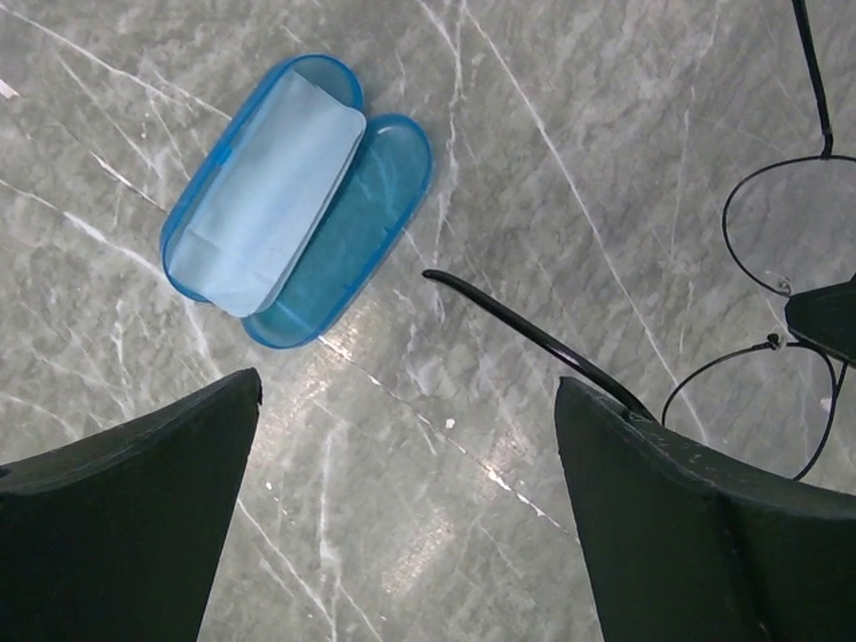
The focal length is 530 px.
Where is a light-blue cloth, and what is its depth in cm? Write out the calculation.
Pixel: (245, 237)
Edges: (205, 297), (330, 96)
Apparent size = √((330 - 205)² + (297 - 96)²) = 237 px
True size ≈ 14.2 cm
Depth = focal length · true size / apparent size = 530 · 14.2 / 237 = 31.8 cm
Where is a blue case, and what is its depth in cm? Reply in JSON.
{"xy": [381, 190], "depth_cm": 33.1}
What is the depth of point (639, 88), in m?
0.323
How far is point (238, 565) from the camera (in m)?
0.353
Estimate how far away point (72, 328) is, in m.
0.343
